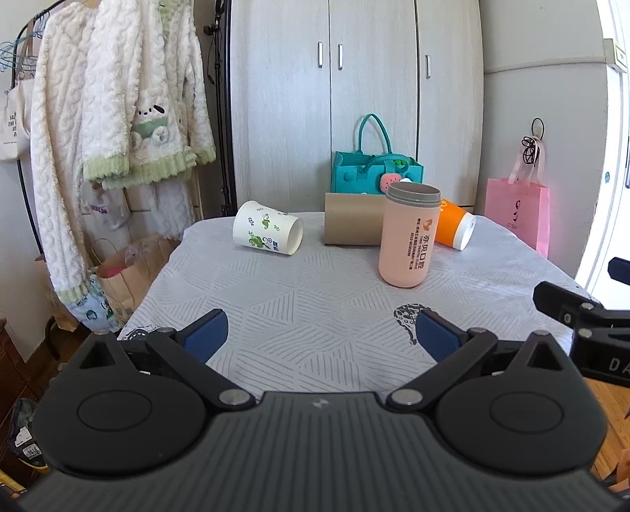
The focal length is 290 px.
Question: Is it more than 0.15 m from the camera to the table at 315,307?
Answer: Yes

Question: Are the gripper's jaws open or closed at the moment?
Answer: The gripper is open.

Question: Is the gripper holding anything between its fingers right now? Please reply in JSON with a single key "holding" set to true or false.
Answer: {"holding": false}

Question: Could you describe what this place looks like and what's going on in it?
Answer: A black gripper with blue pads faces a cloth-covered table in a room with pale cabinets. On the table are a pink tumbler with a grey lid, two cups lying on their sides, a brown cylinder and a teal bag. Fluffy cream-coloured clothes hang on a rack to the left, and a pink bag hangs on the wall to the right.

